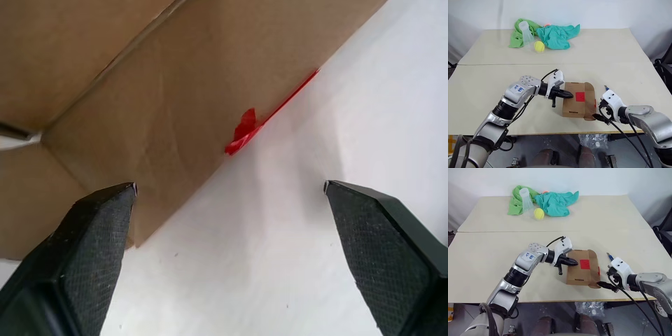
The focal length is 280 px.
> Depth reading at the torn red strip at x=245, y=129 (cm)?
10.8 centimeters from the camera.
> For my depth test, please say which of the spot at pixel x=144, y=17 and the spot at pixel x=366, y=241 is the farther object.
The spot at pixel x=144, y=17, by depth.
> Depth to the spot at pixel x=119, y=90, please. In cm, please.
Its depth is about 11.0 centimeters.
